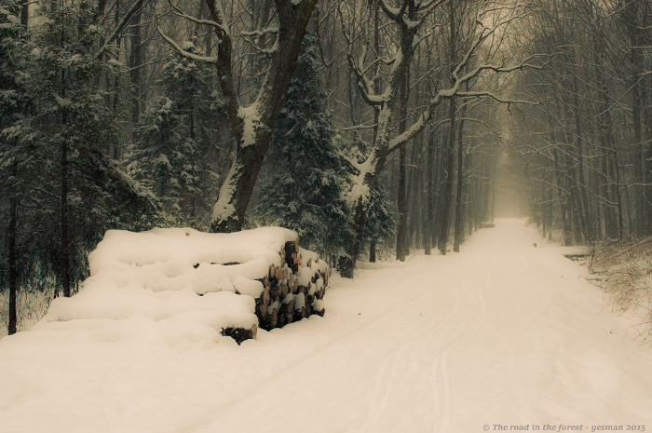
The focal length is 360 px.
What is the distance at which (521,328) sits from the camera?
6.17 metres

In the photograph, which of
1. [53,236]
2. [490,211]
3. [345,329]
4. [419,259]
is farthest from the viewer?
[490,211]

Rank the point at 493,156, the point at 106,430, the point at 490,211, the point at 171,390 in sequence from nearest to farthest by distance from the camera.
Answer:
the point at 106,430, the point at 171,390, the point at 493,156, the point at 490,211

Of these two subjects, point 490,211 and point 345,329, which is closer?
point 345,329

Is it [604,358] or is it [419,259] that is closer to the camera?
[604,358]

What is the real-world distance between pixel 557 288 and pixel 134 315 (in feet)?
33.5

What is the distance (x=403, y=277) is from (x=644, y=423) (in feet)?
30.6

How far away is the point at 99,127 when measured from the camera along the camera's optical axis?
7527 millimetres

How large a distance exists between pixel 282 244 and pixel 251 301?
1385mm

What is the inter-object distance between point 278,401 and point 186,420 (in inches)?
34.2

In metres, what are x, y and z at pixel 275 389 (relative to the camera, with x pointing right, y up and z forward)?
(-0.53, -1.82, 3.79)

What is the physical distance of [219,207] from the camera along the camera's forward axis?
8180mm

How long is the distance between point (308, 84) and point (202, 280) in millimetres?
8106

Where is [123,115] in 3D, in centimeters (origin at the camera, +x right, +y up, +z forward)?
(-442, 220, 787)

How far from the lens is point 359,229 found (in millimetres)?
12336

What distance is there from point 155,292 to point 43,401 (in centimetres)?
231

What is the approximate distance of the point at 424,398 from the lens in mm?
3637

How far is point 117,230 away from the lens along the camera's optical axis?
255 inches

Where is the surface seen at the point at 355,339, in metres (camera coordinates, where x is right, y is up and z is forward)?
(0.46, -1.95, 5.70)

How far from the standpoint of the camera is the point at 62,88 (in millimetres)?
7414

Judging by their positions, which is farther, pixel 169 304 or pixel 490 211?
pixel 490 211

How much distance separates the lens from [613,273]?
33.0 ft

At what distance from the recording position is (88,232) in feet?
25.6
